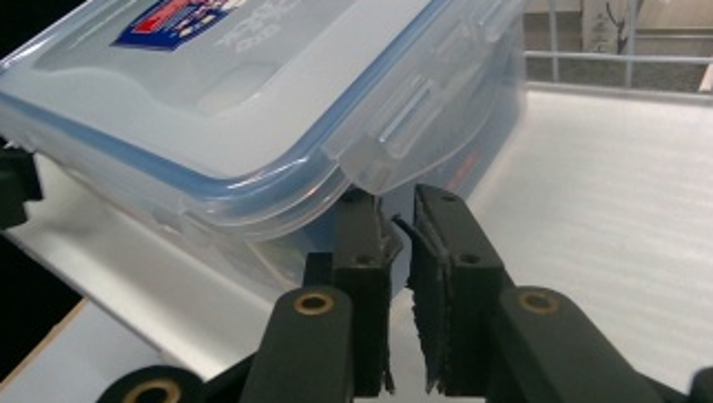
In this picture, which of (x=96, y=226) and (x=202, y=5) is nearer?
(x=202, y=5)

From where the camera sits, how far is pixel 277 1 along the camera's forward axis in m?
0.159

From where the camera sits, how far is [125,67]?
0.161 meters

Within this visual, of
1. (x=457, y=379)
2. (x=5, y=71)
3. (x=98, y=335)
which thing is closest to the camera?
(x=457, y=379)

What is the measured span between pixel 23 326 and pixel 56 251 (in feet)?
3.848

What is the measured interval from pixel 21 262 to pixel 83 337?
81.2cm

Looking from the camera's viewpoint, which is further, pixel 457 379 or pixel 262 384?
pixel 457 379

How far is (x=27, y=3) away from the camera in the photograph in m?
0.994

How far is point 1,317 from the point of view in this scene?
3.599 ft

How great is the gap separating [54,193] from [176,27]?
0.139 meters

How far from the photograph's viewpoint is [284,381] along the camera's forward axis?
5.5 cm

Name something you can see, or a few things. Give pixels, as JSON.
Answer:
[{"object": "white shelf", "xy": [683, 209]}]

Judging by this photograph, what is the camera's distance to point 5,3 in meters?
0.962

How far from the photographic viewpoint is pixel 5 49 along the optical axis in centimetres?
99.1

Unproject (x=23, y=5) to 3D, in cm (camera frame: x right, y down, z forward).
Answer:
(-69.5, -40.9, 98.9)

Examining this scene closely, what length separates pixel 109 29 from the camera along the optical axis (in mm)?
189

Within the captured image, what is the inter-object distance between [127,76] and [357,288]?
12.1cm

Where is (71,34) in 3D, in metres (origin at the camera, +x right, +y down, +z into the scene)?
(-0.121, -0.071, 0.202)
